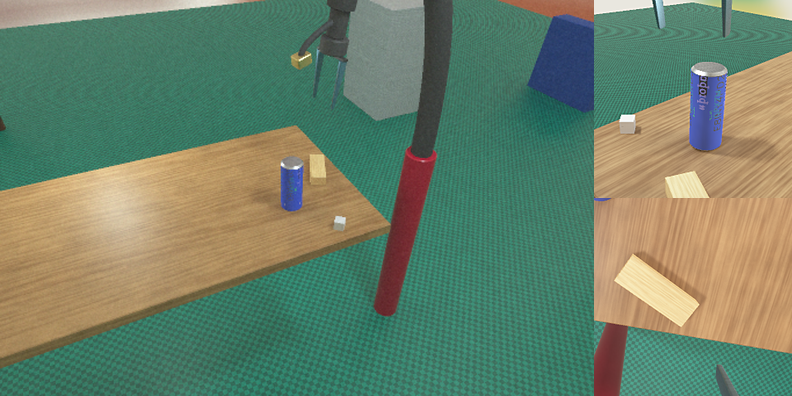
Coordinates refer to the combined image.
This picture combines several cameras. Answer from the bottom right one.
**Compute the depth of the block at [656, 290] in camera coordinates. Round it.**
about 31 cm

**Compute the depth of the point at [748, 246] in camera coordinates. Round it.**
about 35 cm

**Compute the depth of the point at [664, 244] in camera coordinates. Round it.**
about 32 cm

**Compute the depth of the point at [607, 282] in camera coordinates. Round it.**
about 32 cm

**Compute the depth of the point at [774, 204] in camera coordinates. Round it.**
about 34 cm

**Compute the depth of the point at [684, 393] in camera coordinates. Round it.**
about 123 cm

